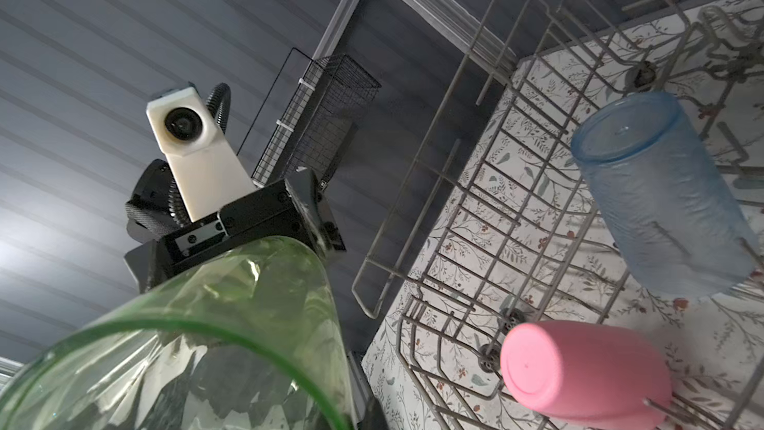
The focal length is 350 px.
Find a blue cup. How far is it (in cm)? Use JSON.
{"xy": [668, 208], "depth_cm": 24.1}
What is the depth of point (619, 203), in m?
0.258
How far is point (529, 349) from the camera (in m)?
0.269
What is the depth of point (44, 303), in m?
0.670
